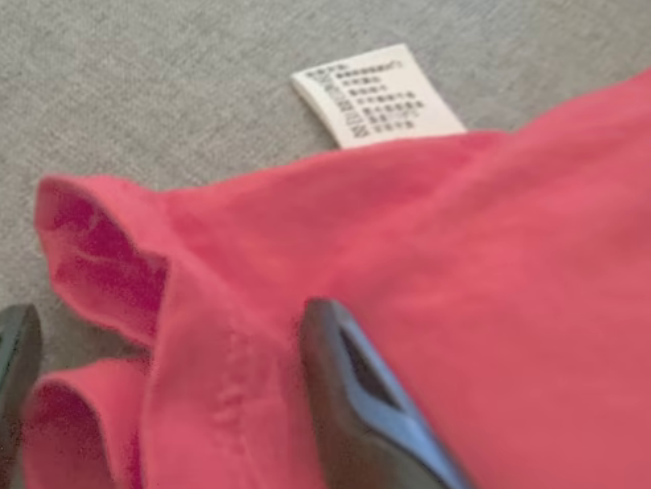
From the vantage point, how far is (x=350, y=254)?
112mm

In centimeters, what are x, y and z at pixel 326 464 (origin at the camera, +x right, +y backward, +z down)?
(0.0, -8.9, 3.0)

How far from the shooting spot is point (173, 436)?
3.19 inches

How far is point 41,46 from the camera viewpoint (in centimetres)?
13.2

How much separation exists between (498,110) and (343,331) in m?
0.063

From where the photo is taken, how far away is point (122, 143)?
120 millimetres

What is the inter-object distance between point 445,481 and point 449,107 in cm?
8.0

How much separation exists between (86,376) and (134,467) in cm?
1.4

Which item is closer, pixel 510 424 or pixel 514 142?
pixel 510 424

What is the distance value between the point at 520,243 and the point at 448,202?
0.042ft

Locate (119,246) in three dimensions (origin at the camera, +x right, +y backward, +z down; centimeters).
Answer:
(-3.3, -10.1, 0.0)

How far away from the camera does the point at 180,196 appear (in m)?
0.109

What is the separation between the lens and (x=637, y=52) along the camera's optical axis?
15.7 cm

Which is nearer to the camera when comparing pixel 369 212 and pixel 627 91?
pixel 369 212

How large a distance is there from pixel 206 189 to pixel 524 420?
0.059 m

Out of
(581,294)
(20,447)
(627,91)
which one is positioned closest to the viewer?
(20,447)

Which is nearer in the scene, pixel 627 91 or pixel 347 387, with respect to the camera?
pixel 347 387

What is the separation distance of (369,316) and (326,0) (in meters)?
0.082

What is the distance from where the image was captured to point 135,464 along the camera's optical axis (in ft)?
0.258

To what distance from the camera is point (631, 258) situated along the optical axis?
112 millimetres

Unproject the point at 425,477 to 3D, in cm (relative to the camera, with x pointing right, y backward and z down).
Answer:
(1.1, -7.7, 2.6)

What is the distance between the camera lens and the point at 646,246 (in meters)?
0.113

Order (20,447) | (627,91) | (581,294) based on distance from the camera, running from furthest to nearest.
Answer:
(627,91)
(581,294)
(20,447)
